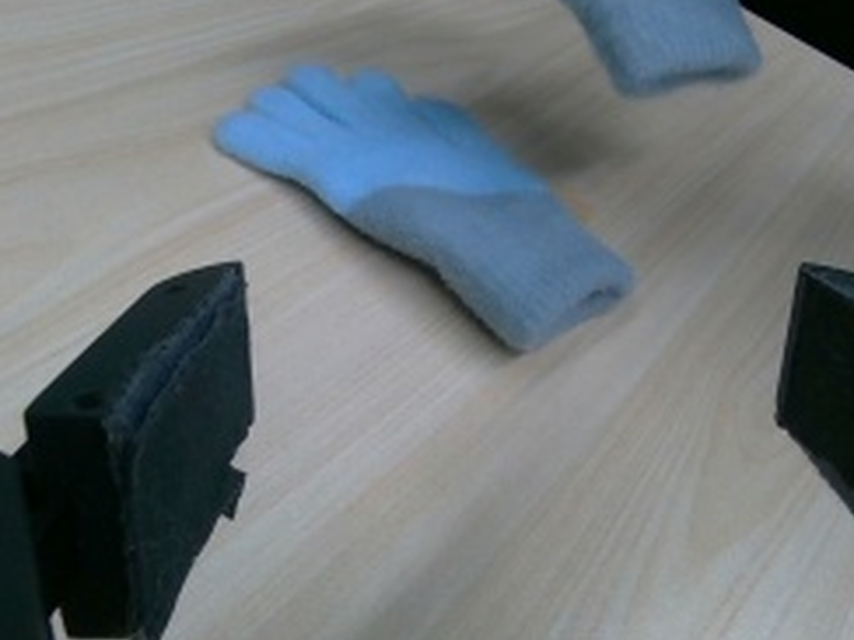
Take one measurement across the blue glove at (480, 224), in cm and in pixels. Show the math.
True size ~ 13.1 cm
Opposite edges: (278, 87), (605, 309)
Apparent size = sqrt((605 - 278)**2 + (309 - 87)**2) = 395 px
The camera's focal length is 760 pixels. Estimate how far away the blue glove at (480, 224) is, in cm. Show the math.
Distance from the camera = focal length * true size / apparent size = 760 * 13.1 / 395 = 25.2 cm
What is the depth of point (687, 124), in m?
0.336
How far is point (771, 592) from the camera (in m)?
0.181
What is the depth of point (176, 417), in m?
0.073
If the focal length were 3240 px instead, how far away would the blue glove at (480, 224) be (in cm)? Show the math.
Distance from the camera = focal length * true size / apparent size = 3240 * 13.1 / 395 = 107.5 cm
